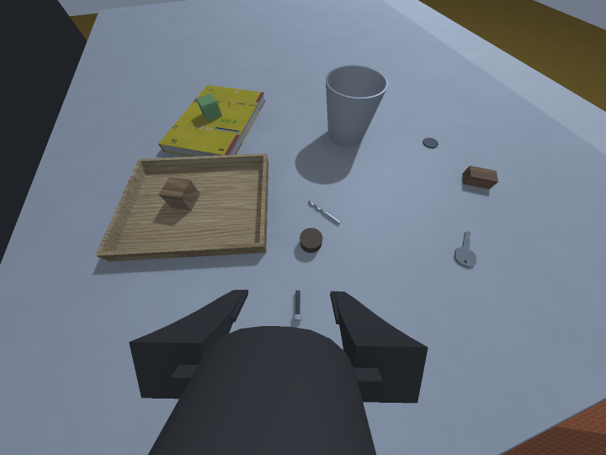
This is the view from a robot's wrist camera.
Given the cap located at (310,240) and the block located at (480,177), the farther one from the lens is the block.
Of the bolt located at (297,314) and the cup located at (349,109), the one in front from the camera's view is the bolt.
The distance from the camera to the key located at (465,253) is 26 centimetres.
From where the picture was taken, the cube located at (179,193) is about 27 centimetres away.
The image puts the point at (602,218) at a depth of 29 centimetres.
